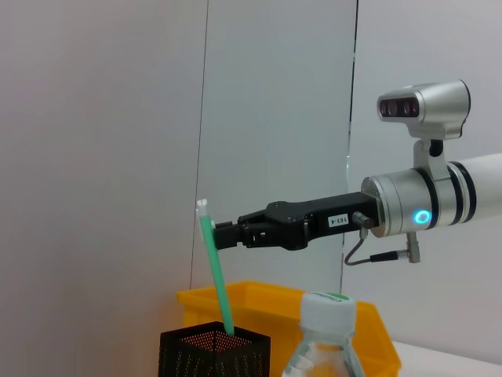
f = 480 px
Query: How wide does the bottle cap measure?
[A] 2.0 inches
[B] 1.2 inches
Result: [B]
